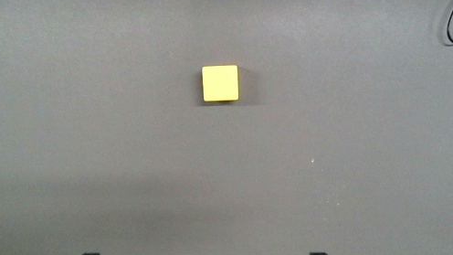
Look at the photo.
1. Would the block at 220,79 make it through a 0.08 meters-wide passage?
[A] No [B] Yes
B
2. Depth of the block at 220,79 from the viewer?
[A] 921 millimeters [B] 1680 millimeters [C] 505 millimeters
C
